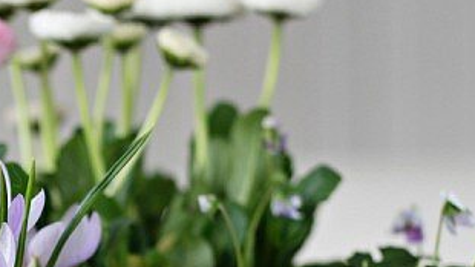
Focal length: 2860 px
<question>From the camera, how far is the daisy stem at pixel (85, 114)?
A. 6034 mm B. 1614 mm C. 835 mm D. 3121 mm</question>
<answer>C</answer>
